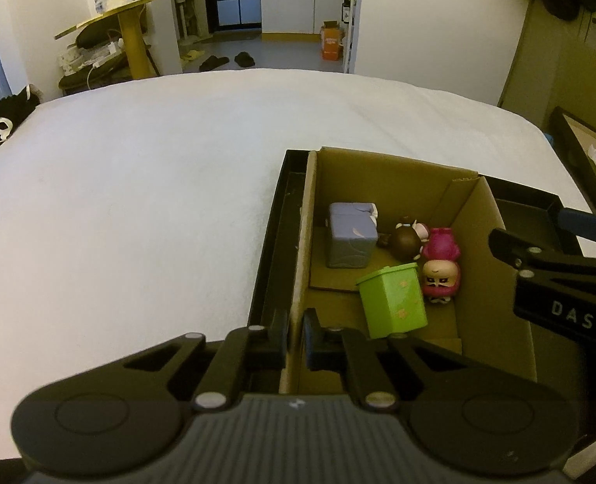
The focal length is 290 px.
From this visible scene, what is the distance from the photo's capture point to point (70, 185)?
1.170 feet

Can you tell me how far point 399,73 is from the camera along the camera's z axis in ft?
4.377

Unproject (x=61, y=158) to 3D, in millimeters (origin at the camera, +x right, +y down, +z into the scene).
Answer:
(-468, -169, 411)

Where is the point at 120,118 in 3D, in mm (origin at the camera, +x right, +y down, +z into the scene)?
(-370, -259, 479)

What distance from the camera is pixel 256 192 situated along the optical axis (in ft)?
1.102

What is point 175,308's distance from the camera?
245mm

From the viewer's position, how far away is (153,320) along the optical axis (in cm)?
23.6

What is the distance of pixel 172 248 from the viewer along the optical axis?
28.6 centimetres

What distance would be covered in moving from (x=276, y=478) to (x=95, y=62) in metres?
1.592

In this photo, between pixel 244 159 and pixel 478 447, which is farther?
pixel 244 159

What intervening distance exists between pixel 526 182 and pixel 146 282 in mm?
572

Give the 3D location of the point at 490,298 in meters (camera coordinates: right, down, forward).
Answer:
(0.150, 0.044, 0.186)

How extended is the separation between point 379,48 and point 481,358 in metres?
1.563

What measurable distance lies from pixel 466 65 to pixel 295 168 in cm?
154.2

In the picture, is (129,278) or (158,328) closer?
(158,328)

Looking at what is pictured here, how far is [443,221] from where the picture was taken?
26.1 cm

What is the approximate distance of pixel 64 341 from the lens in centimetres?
21.4

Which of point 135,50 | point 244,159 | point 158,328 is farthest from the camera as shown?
point 135,50

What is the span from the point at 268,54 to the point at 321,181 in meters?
2.216

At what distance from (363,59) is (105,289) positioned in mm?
1583

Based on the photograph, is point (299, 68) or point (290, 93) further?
point (299, 68)

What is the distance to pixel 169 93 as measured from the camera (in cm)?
53.0

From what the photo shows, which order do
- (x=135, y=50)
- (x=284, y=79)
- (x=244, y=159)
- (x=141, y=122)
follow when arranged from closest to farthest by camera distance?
(x=244, y=159) → (x=141, y=122) → (x=284, y=79) → (x=135, y=50)
